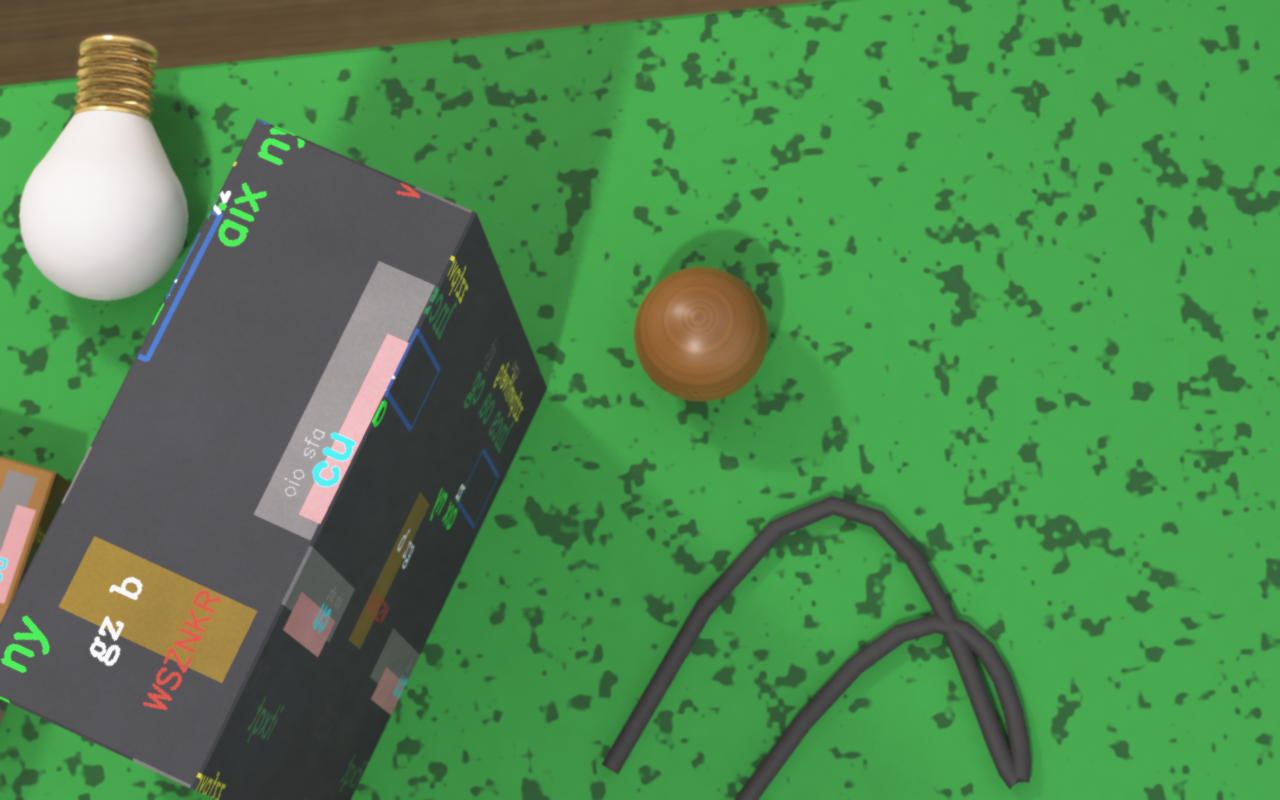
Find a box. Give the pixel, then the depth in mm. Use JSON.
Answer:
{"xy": [280, 484], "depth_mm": 706}

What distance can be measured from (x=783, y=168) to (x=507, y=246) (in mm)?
94

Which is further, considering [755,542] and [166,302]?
[755,542]

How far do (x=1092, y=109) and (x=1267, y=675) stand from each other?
0.633 ft

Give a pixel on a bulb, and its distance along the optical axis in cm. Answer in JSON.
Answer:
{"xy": [106, 183], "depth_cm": 88.1}

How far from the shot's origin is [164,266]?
899 mm

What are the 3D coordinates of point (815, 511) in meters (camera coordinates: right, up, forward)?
(0.056, -0.035, 0.890)

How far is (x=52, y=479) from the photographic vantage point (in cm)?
88.3

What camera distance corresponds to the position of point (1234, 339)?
0.901 meters

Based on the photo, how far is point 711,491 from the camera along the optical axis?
900mm

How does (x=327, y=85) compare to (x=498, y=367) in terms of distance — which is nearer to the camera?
(x=498, y=367)

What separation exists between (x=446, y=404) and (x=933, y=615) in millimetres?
191

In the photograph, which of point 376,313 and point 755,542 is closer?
point 376,313

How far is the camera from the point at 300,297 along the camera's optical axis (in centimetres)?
71.6

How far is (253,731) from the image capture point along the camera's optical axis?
2.373 feet

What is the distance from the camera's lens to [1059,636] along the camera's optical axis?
0.883m

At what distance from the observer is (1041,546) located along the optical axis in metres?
0.890

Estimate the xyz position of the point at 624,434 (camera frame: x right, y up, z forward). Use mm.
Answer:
(-5, -11, 906)

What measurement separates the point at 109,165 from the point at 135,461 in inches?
7.89
